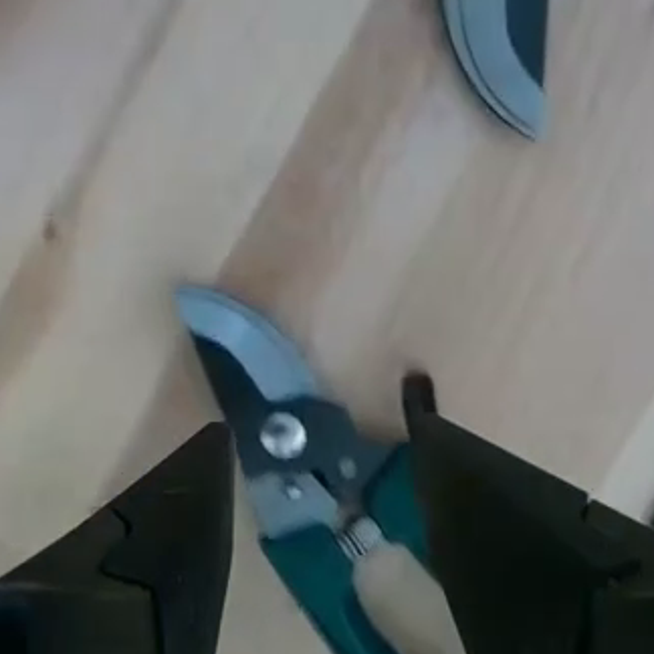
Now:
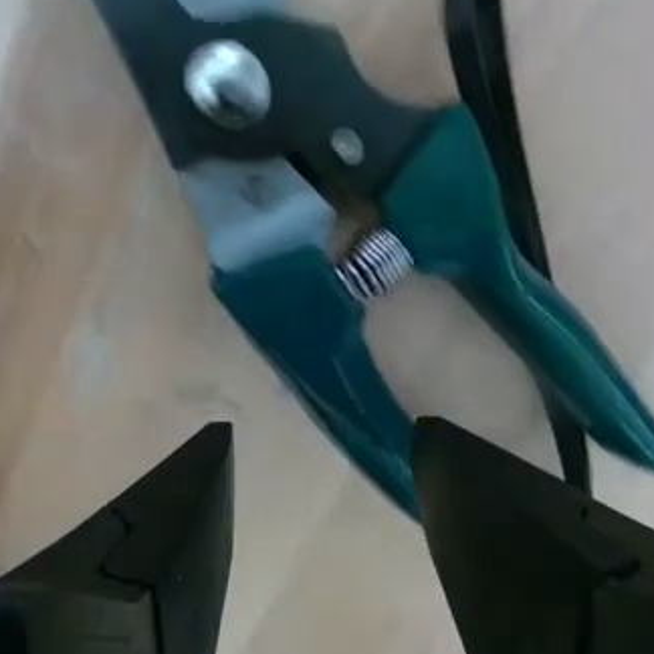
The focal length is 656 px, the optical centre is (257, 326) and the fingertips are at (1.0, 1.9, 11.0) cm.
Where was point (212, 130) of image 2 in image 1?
[270, 459]
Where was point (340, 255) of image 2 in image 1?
[339, 530]
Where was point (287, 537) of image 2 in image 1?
out of view
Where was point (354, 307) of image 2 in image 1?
[346, 562]
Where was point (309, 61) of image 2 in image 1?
[328, 422]
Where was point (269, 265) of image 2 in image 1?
[297, 536]
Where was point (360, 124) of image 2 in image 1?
[355, 455]
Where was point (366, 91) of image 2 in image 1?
[359, 437]
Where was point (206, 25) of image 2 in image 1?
[274, 404]
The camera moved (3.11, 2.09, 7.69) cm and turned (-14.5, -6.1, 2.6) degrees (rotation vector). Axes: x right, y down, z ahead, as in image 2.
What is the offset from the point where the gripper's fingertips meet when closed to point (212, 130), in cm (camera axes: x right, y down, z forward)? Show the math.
Match in image 1: (270, 459)
Lens distortion: small
Corrected for the turn = (270, 459) rotated by (14.5, 6.1, -2.6) degrees = (342, 289)
Parallax in y = 289 - 130 = 159 px
Pixels from centre = 289 - 326 = -37 px
Depth = (focal length · move down - pixels from centre · move ahead) / parallax = (656 · 2.09 - (-37) · 7.69) / 159 = (1371.04 - (-284.53)) / 159 = 1655.57 / 159 = 10.4 cm
Right of the camera = (x - centre x) · depth / focal length = (212 - 257) · 10.4 / 656 = -0.7 cm
Down from the camera = (y - centre y) · depth / focal length = (130 - 326) · 10.4 / 656 = -3.1 cm
From the fingertips = (right, down, depth) - fingertips = (-0.7, -3.1, 10.4) - (1.0, 1.9, 11.0) = (-1.7, -5.0, -0.6) cm
Is that point where the fingertips would close? no
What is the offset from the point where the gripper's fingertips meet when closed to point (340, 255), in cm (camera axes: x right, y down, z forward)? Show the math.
Match in image 1: (339, 530)
Lens distortion: small
Corrected for the turn = (339, 530) rotated by (14.5, 6.1, -2.6) degrees = (412, 355)
Parallax in y = 355 - 255 = 100 px
Pixels from centre = 355 - 326 = 29 px
Depth = (focal length · move down - pixels from centre · move ahead) / parallax = (656 · 2.09 - 29 · 7.69) / 100 = (1371.04 - 223.01) / 100 = 1148.03 / 100 = 11.5 cm
Right of the camera = (x - centre x) · depth / focal length = (340 - 257) · 11.5 / 656 = 1.5 cm
Down from the camera = (y - centre y) · depth / focal length = (255 - 326) · 11.5 / 656 = -1.2 cm
From the fingertips = (right, down, depth) - fingertips = (1.5, -1.2, 11.5) - (1.0, 1.9, 11.0) = (0.5, -3.1, 0.5) cm
Is that point where the fingertips would close? no
